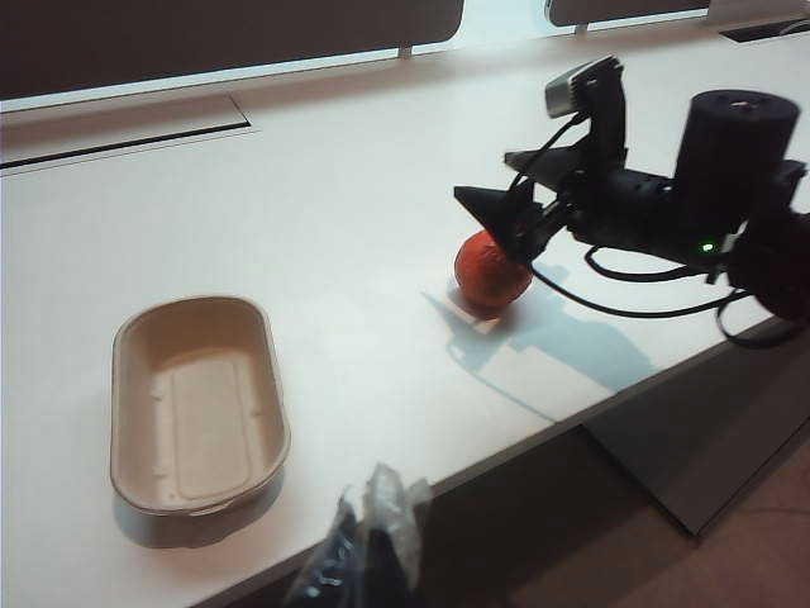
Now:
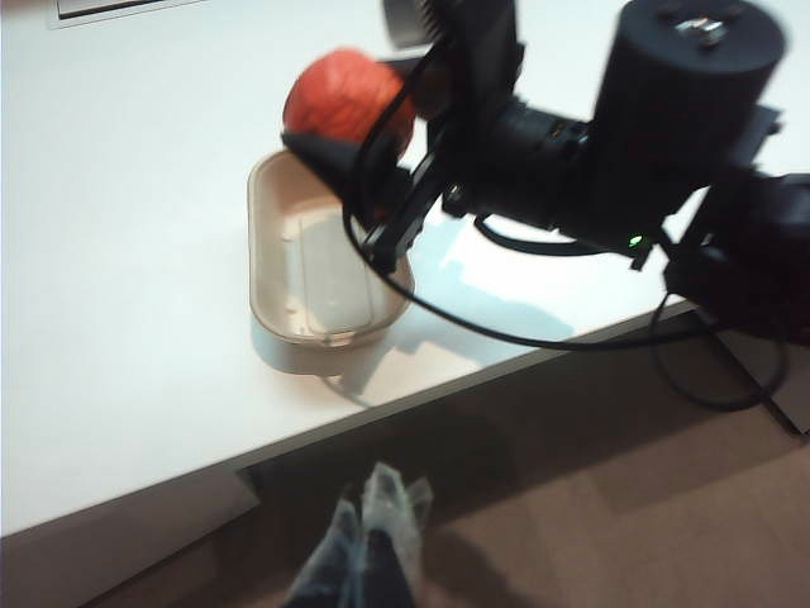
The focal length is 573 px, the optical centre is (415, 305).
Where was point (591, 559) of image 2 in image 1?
out of view
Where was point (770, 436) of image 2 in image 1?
[667, 540]
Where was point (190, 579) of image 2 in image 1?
out of view
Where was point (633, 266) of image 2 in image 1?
moved
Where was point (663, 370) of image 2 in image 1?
[561, 484]
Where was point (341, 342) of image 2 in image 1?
[214, 508]
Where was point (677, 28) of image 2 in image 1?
moved
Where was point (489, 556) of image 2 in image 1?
out of view
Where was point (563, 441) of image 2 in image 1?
[474, 573]
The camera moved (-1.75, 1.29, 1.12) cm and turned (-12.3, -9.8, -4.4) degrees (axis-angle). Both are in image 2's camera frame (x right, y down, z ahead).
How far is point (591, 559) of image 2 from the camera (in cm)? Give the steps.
Same point in image 1: out of view, so can't triangulate
Estimated depth ~ 102.9 cm
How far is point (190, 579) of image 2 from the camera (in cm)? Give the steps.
Same point in image 1: out of view, so can't triangulate
Estimated depth ~ 102.2 cm
